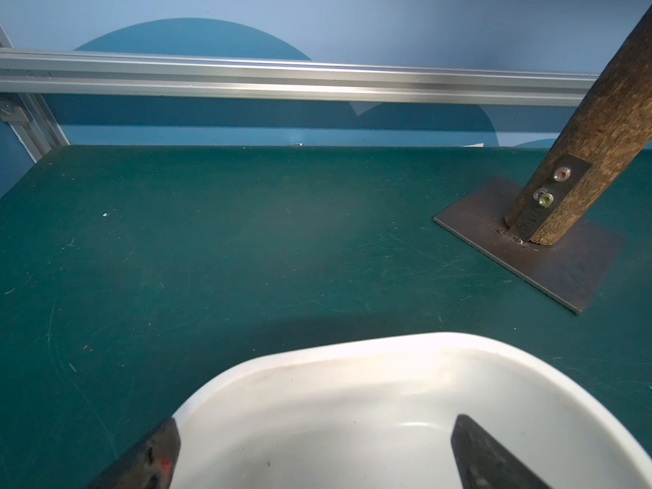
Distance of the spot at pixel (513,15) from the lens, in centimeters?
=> ~35.6 cm.
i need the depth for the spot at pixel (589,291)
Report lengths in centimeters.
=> ~22.9 cm.
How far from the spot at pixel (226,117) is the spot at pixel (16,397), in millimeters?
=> ~334 mm.
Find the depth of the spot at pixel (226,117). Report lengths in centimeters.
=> ~37.2 cm.
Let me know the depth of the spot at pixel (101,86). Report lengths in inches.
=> ~11.8 in.
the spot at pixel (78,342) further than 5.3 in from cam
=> Yes.
